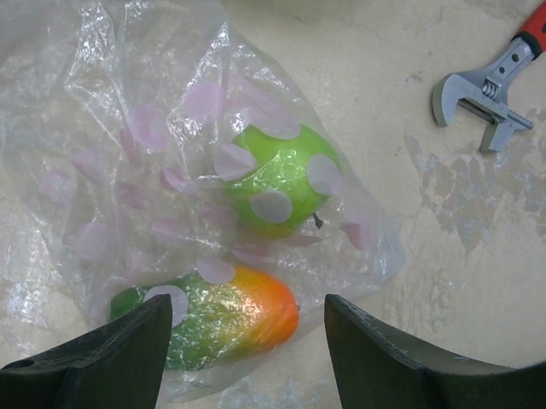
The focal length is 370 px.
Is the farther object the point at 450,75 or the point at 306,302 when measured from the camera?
the point at 450,75

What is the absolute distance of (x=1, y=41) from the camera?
0.253m

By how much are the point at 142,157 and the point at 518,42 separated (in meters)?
0.360

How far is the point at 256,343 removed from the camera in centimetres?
22.3

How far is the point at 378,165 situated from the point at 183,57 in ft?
0.604

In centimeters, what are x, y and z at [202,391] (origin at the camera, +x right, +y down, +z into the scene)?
(-4.9, 12.9, 25.1)

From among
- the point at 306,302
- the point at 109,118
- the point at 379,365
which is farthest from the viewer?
the point at 306,302

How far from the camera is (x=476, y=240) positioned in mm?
334

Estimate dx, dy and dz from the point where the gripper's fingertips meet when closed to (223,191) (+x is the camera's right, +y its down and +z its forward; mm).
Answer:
(-19, -45, 67)

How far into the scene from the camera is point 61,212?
0.251m

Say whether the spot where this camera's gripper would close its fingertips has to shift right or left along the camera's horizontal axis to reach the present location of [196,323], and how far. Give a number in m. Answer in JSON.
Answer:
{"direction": "left", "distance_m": 0.034}

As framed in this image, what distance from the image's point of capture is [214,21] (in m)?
0.216

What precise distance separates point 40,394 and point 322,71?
0.306 metres

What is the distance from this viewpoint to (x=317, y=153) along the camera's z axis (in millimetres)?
220

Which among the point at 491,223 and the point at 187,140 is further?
the point at 491,223

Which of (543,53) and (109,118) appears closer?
(109,118)

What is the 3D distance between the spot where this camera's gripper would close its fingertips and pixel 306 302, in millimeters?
151

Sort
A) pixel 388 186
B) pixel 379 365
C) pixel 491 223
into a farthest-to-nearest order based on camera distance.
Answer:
pixel 491 223 → pixel 388 186 → pixel 379 365

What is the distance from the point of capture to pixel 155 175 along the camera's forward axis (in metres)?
0.206

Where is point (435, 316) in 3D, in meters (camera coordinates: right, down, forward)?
(0.136, 0.094, 0.316)

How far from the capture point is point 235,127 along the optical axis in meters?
0.217

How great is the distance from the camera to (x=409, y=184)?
323 mm

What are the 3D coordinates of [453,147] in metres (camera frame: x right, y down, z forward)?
(0.160, -0.050, 0.337)

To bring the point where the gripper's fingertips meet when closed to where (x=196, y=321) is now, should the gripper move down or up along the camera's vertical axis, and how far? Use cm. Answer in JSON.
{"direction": "down", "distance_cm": 3.0}

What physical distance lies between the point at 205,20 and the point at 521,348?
369mm

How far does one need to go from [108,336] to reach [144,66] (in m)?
0.154

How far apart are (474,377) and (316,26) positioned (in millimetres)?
318
